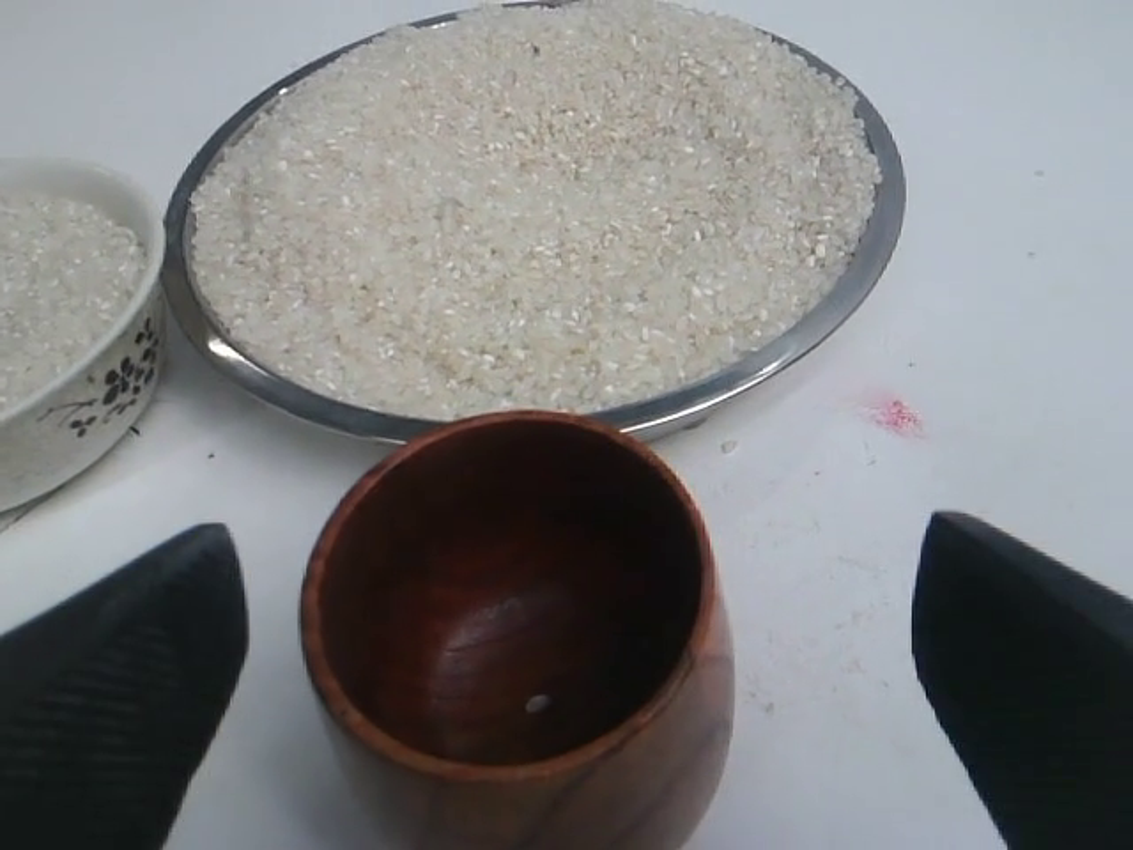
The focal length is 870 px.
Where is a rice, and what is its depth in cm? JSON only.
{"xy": [563, 208], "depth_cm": 28.3}
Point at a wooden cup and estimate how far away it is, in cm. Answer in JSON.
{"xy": [517, 641], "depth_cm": 18.7}
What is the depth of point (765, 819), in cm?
18.4
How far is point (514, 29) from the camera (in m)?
0.334
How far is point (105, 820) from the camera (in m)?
0.079
